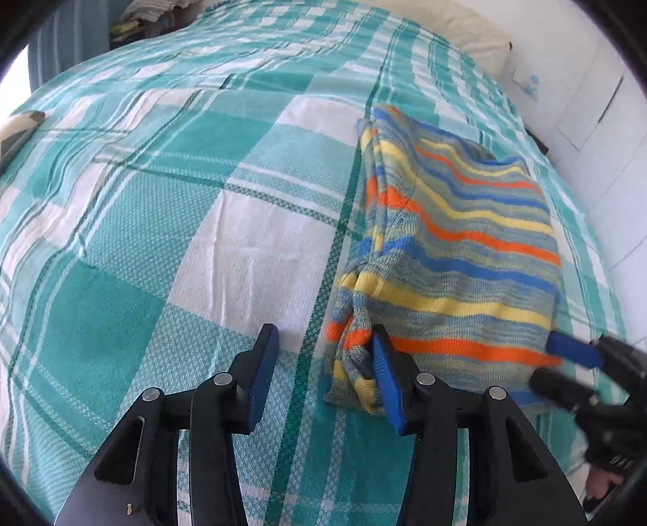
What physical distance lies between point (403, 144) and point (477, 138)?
0.207 m

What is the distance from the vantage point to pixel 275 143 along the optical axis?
0.558 ft

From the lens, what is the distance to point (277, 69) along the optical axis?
0.849ft

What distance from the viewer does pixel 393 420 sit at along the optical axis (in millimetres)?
68

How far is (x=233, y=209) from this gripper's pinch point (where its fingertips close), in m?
0.083

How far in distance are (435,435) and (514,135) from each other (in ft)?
2.602

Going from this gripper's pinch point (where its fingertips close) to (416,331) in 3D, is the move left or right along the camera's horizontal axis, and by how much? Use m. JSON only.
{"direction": "right", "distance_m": 0.048}

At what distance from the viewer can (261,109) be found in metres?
0.192

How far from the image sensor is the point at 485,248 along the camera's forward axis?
0.143 metres

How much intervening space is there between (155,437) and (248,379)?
0.037 meters

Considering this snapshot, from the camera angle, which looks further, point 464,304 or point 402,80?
point 402,80

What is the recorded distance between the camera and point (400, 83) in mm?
374

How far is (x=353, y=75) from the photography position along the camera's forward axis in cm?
32.6

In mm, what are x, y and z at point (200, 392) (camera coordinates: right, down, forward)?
(-38, 39, 65)

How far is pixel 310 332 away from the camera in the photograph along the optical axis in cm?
10.8

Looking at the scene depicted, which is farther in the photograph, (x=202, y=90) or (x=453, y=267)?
(x=202, y=90)

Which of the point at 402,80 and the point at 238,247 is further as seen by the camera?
the point at 402,80

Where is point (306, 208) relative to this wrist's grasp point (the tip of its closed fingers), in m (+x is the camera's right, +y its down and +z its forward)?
(-0.008, -0.069, 0.012)

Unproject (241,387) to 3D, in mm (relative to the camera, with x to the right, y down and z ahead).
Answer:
(-25, 38, 70)

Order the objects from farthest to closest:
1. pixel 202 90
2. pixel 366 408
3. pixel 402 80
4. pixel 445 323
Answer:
pixel 402 80
pixel 202 90
pixel 445 323
pixel 366 408

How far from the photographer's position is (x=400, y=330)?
0.368 feet

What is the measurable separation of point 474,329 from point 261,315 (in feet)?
0.366

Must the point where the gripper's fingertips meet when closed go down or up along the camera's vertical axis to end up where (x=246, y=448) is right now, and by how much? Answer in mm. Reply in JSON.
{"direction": "down", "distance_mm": 37}

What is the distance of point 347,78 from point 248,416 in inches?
14.05

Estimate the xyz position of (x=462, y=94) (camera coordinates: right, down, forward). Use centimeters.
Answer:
(47.1, -57.0, 57.1)

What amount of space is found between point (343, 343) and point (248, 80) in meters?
0.294

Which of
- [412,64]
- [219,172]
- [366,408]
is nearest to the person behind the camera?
[366,408]
